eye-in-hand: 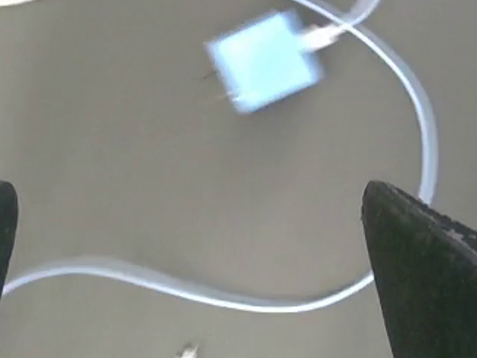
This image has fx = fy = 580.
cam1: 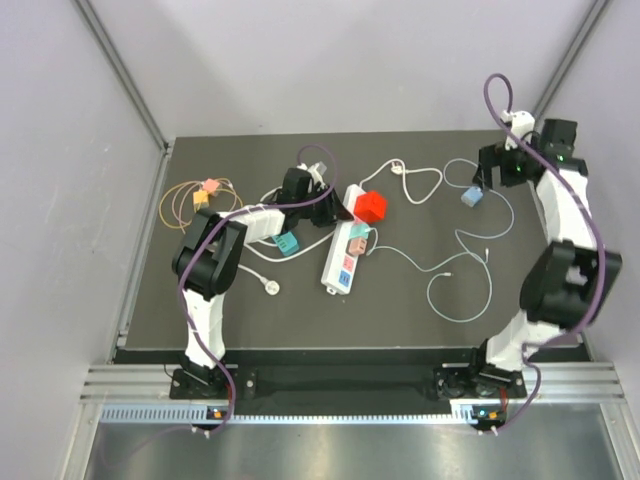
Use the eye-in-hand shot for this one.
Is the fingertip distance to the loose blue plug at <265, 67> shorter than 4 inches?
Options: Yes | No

No

